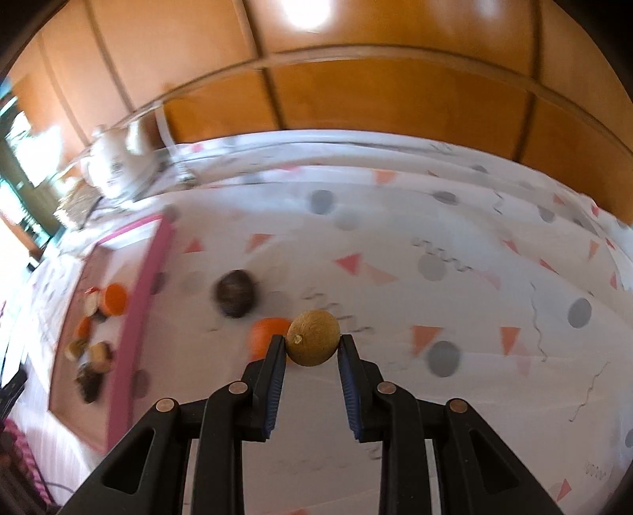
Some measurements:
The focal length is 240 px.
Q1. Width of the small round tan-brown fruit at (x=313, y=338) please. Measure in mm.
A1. 26 mm

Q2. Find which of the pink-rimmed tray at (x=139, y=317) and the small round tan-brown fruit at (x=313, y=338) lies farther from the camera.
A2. The more distant is the pink-rimmed tray.

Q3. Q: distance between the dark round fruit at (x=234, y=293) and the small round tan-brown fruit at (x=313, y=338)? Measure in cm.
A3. I get 11.4 cm.

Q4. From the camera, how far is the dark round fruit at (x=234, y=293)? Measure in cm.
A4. Estimated at 20.0 cm.

